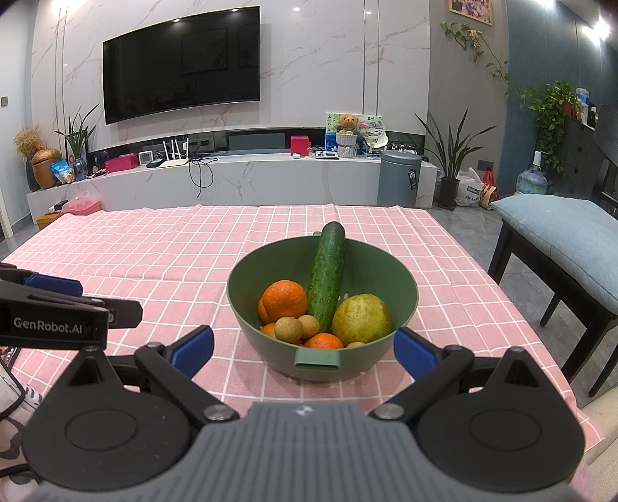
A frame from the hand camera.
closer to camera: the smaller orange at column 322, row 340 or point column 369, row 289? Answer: The smaller orange at column 322, row 340.
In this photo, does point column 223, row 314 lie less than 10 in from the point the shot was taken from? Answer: No.
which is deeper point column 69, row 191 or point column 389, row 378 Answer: Point column 69, row 191.
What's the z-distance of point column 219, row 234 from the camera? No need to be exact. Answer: 23 in.
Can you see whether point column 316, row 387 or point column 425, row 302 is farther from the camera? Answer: Point column 425, row 302.
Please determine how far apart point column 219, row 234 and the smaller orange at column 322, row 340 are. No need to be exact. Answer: 15 in.
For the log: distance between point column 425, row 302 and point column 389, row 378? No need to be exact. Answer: 6 in.
